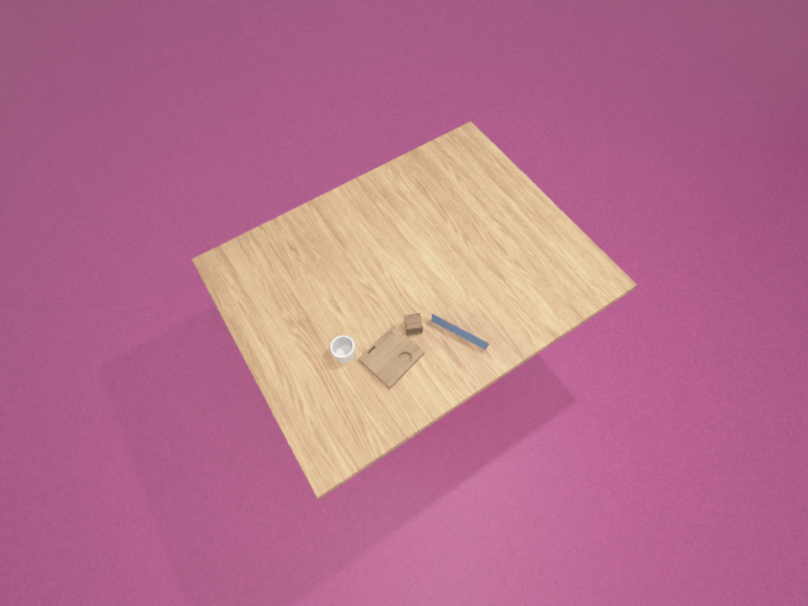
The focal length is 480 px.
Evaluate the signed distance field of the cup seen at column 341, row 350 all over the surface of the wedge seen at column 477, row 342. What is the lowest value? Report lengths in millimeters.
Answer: 200
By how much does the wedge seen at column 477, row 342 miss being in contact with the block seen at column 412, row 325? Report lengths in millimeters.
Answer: 27
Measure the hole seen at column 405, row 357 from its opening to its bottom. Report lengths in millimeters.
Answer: 11
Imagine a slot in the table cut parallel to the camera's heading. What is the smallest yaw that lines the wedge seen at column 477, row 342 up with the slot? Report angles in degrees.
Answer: 57
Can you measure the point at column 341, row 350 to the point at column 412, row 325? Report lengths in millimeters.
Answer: 183
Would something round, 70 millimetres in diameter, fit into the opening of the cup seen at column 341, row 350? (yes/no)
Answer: no
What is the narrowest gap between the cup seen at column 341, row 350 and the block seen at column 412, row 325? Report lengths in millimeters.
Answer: 130
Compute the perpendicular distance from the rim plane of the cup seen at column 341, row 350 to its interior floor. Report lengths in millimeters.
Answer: 46
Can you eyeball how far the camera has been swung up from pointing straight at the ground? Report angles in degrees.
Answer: 27
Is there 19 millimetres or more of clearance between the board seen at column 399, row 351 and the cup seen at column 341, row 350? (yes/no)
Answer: no
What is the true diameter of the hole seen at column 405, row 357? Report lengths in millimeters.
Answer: 31
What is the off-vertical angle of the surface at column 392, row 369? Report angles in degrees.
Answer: 90
